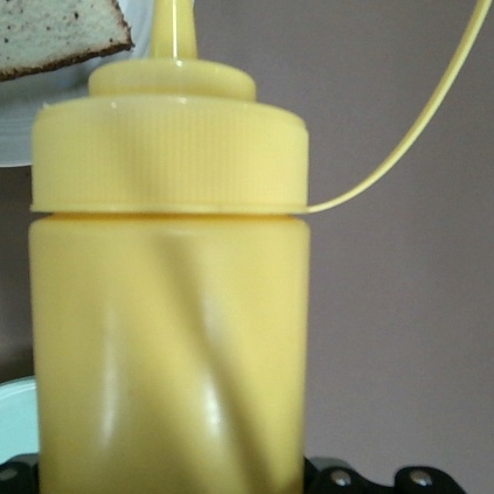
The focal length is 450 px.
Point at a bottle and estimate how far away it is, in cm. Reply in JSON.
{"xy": [169, 251], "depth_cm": 7.9}
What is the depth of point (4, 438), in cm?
29.4
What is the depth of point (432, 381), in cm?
39.3
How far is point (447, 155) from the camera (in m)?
0.322
